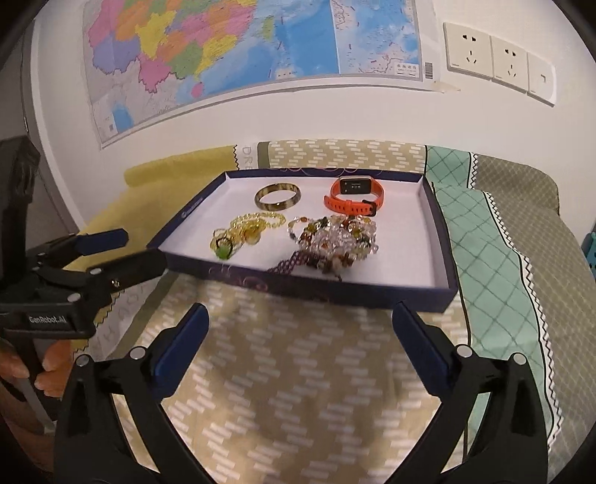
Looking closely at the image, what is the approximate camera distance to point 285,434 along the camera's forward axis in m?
0.10

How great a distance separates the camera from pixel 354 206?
0.25 meters

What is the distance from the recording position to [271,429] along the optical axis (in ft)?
0.35

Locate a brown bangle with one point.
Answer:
[278, 196]

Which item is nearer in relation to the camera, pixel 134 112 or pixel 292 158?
pixel 292 158

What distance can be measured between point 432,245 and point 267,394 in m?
0.20

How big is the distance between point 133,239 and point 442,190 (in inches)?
18.39

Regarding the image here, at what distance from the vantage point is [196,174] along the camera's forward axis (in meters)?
0.45

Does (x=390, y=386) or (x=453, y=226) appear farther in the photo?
(x=453, y=226)

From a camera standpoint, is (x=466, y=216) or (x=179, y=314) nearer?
(x=179, y=314)

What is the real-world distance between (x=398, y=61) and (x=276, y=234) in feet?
1.06

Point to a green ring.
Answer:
(223, 251)

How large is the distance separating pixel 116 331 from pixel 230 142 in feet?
1.29

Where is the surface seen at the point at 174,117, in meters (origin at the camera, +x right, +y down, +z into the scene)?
(-0.287, -0.277, 0.409)

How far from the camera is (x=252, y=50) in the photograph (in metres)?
0.29

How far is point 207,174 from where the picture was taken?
0.44 meters

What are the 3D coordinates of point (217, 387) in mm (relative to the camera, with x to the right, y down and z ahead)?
(-59, 105, 131)

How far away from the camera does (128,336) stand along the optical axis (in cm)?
16.2

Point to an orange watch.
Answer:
(354, 196)

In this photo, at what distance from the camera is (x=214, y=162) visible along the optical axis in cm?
43.1
